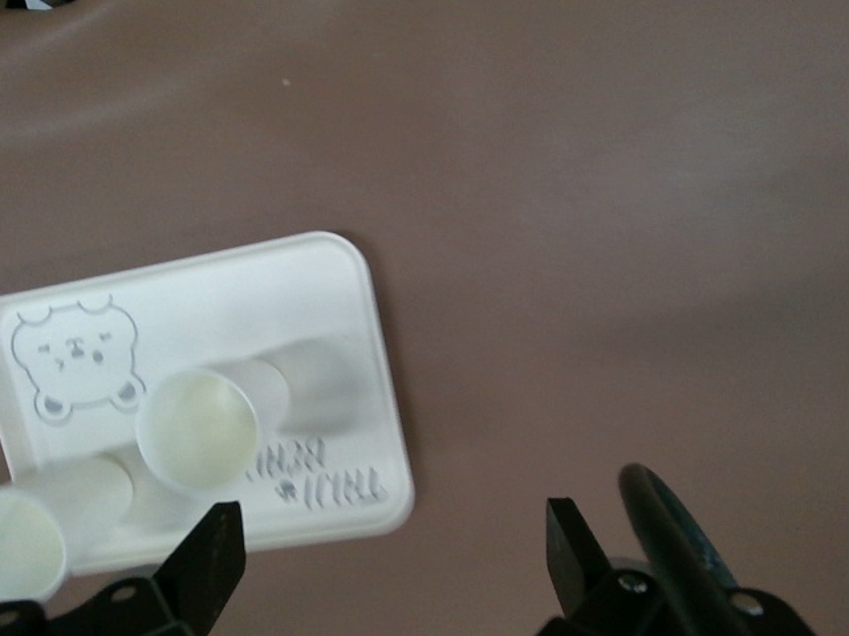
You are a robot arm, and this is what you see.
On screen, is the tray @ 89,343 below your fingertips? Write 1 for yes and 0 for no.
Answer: 0
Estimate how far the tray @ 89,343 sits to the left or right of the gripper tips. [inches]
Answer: 9.7 inches to the left
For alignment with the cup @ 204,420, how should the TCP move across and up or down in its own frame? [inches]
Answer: 5.2 inches to the left; 1.0 inches down
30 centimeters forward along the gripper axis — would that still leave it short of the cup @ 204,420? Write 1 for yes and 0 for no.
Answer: 0
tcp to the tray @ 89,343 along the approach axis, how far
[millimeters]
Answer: 233 millimeters
